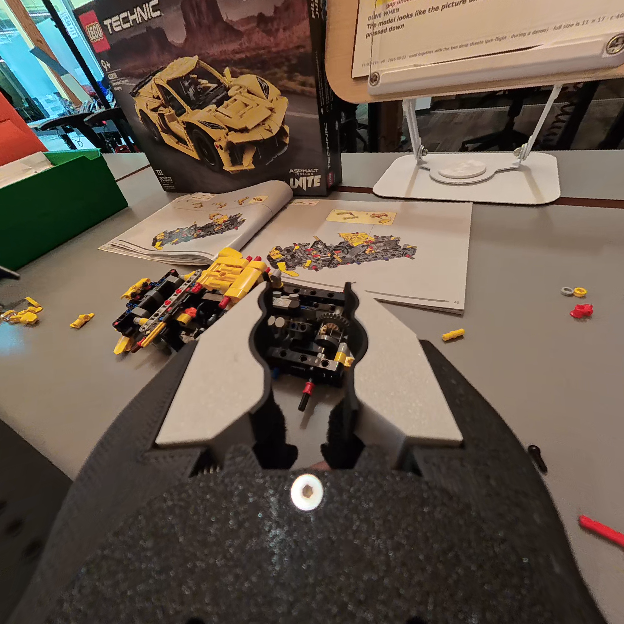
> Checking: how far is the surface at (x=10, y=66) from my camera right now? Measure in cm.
389.2 cm
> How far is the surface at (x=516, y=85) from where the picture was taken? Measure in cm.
24.6 cm
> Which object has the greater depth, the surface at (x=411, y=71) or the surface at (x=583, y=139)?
the surface at (x=583, y=139)
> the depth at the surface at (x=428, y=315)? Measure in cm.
22.4 cm
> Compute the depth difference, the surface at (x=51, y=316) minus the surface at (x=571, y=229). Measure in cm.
4.9 cm
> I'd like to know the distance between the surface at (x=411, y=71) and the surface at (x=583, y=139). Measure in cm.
254.8 cm
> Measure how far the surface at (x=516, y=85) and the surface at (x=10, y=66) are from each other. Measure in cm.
685.2 cm
